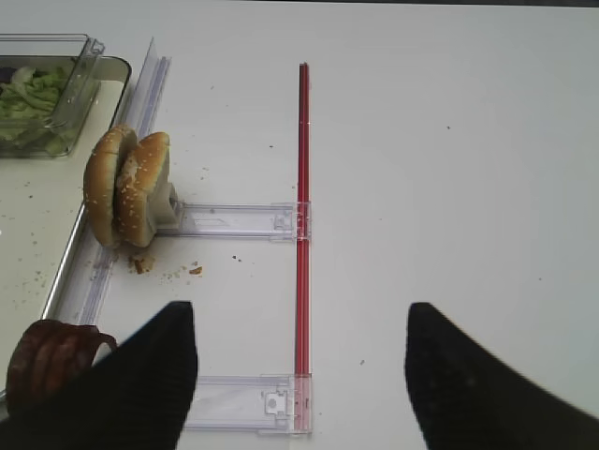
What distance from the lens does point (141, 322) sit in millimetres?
348

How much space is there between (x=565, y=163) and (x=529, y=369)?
225mm

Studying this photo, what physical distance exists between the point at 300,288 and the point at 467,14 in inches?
18.26

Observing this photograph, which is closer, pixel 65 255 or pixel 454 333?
pixel 454 333

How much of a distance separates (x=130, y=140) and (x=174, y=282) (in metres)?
0.117

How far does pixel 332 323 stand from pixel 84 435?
11.72 inches

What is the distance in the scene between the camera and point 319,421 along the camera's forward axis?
310 millimetres

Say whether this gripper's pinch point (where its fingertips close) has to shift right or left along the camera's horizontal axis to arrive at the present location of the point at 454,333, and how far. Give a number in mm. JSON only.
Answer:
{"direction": "right", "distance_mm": 33}

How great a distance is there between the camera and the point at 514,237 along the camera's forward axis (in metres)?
0.403

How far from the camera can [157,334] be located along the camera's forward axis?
97 millimetres

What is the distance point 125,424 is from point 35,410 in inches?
0.55

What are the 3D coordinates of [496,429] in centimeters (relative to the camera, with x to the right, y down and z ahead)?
(2.9, 3.3, 6.9)

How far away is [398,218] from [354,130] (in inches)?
4.60

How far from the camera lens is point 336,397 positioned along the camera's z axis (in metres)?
0.319

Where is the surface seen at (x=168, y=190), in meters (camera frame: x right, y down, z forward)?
(-0.106, -0.016, 0.365)

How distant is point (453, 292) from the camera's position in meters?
0.369

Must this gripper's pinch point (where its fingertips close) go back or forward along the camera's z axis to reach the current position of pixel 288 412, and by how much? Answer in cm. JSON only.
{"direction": "forward", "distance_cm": 19.3}

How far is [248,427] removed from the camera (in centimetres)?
30.6

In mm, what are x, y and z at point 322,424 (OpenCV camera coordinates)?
(14, 143, 309)

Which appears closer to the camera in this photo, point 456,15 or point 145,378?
point 145,378

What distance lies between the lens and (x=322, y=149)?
461 mm

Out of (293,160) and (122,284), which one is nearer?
(122,284)

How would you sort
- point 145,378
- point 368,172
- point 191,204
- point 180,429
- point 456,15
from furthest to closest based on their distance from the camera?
point 456,15
point 368,172
point 191,204
point 180,429
point 145,378

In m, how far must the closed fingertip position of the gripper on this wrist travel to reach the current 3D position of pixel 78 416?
0.060

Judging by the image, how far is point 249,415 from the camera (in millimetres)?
311

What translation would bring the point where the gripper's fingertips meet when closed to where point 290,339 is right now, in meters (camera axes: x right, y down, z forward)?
(-0.008, 0.064, 0.224)

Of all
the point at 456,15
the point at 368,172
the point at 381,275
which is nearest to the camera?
the point at 381,275
